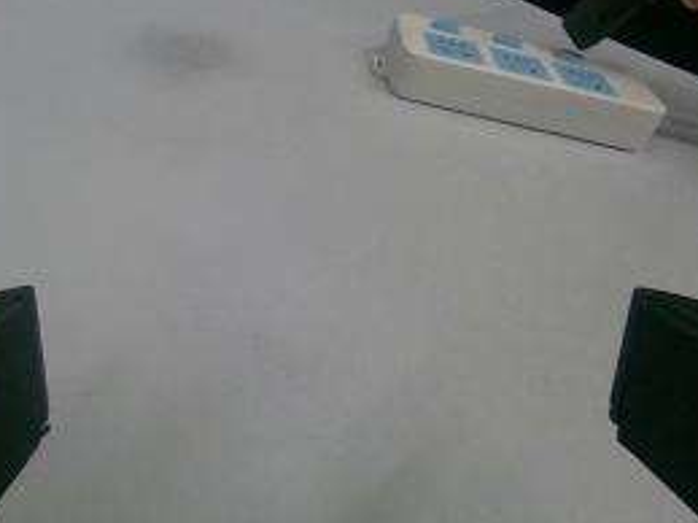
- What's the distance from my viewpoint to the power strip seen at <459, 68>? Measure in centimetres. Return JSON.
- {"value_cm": 33.6}
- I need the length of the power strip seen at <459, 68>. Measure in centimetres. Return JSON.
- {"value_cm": 17.1}
